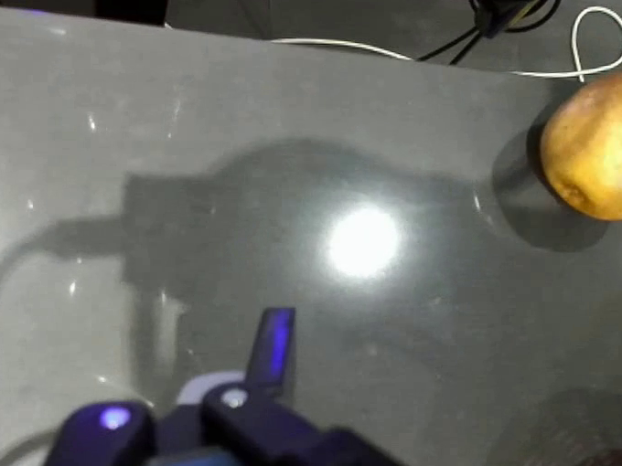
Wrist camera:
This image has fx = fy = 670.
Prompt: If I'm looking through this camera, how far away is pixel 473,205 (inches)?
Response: About 12.8 inches.

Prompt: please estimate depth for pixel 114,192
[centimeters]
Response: Close to 28.0 centimeters.

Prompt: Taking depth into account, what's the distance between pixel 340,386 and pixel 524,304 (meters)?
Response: Looks like 0.103 meters.

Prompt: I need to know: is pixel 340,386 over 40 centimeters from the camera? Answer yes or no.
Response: no

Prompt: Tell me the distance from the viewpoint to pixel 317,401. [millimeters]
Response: It's roughly 278 millimeters from the lens.

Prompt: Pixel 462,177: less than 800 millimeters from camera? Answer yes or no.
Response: yes

